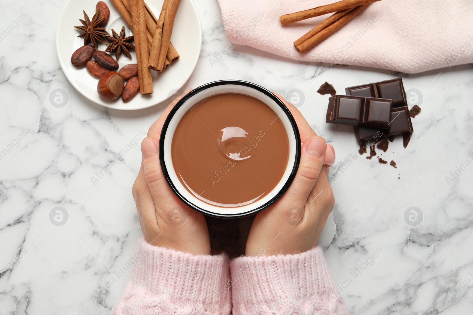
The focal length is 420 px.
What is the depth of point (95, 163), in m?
0.33
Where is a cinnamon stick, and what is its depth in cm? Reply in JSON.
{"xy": [328, 29], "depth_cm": 31.7}
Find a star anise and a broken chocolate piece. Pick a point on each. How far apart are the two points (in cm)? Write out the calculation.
Star anise: at (92, 29), depth ≈ 31.3 cm
Broken chocolate piece: at (359, 111), depth ≈ 30.7 cm
Offset across the image ≈ 20.8 cm
Depth offset = 31.3 - 30.7 = 0.6 cm
Total distance = √(offset across the image² + depth offset²) = √(20.8² + 0.6²) = 20.8 cm
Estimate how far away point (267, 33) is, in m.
0.32
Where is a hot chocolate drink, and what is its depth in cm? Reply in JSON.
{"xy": [230, 149], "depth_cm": 24.1}
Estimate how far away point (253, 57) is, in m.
0.33
